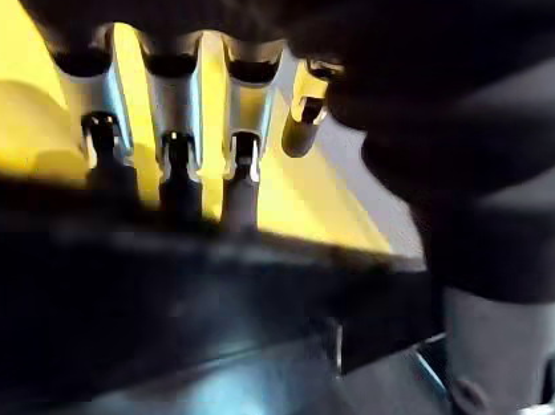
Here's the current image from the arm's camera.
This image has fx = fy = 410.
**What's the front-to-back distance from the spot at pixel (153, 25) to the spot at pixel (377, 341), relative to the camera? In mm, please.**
51

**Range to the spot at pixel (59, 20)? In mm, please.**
69

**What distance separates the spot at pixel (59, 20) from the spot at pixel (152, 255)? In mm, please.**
56

